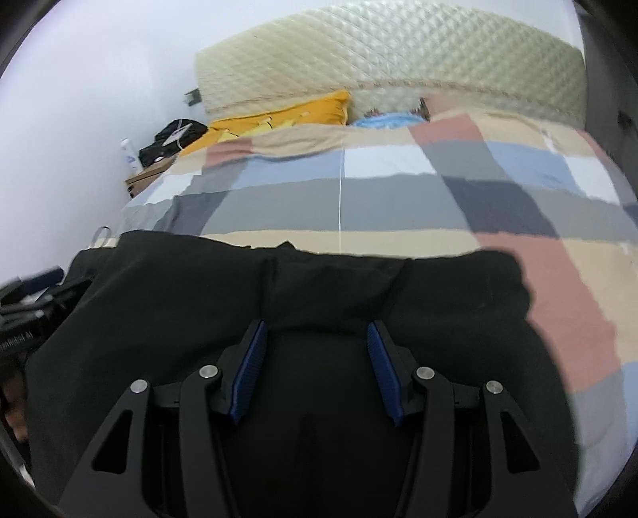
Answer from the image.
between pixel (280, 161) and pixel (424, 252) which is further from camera pixel (280, 161)
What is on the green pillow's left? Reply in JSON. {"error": "no green pillow is visible; the pillow near the headboard's left side is yellow-orange", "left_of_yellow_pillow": "a black item on a wooden bedside stand"}
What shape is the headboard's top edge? A gentle curved arch
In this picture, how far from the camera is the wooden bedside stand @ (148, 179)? 94.2 cm
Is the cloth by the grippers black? Yes, the cloth by the grippers is black.
